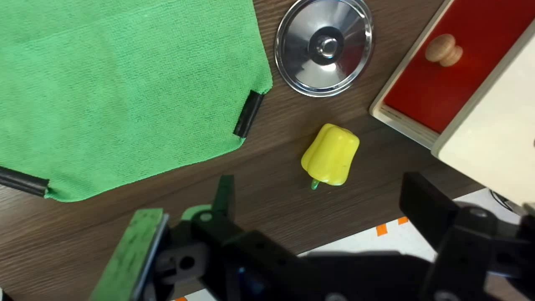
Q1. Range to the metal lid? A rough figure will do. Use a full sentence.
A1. The metal lid is at a depth of 11 inches.

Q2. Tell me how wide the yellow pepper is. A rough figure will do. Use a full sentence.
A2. The width of the yellow pepper is 2 inches.

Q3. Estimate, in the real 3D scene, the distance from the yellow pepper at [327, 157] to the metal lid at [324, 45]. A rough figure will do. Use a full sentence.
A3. In the real scene, the yellow pepper at [327, 157] and the metal lid at [324, 45] are separated by 4 inches, point to point.

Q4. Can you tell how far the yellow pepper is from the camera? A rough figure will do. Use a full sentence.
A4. The camera depth at the yellow pepper is 12 inches.

